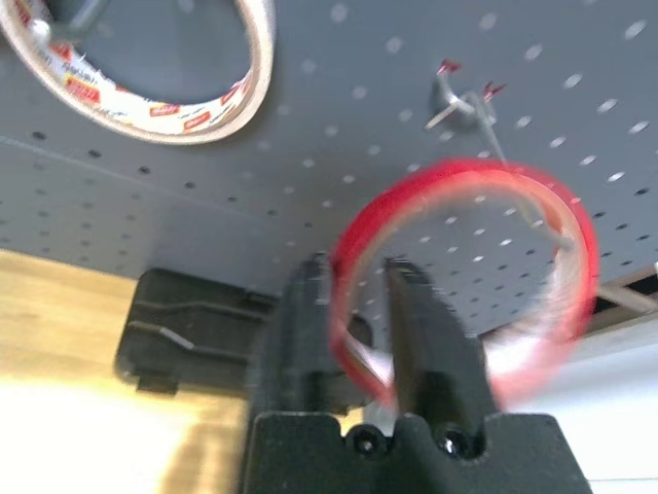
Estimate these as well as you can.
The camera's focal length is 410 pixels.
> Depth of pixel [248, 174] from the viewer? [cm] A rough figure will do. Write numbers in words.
Twenty-two centimetres.
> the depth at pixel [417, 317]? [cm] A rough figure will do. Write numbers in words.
Ten centimetres.
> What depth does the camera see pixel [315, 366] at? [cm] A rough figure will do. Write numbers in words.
Eight centimetres.
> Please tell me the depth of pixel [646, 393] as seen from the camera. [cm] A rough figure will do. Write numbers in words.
Forty-three centimetres.
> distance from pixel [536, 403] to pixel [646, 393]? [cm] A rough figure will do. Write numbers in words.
Thirteen centimetres.
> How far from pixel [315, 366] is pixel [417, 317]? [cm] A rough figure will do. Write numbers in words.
Three centimetres.
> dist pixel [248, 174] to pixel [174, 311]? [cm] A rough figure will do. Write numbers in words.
Fourteen centimetres.
